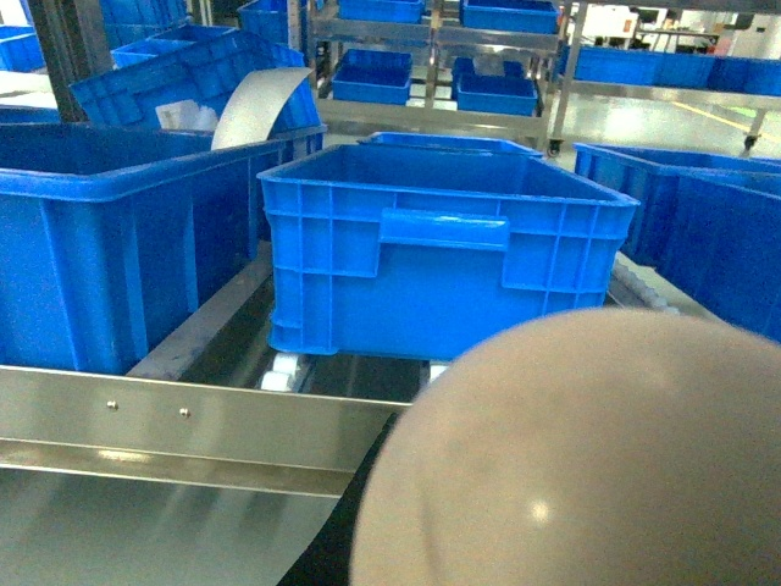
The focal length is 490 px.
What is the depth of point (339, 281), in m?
0.439
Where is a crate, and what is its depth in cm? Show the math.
Position in the image: (410, 256)
Edge pixels: (273, 245), (611, 263)
Span in the image = sqrt((611 - 273)^2 + (263 - 245)^2) = 338 px
True span: about 29.4 cm
Depth = focal length * true span / span in the image = 490 * 29.4 / 338 = 42.6 cm
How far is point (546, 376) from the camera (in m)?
0.082
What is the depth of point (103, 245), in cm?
35.9
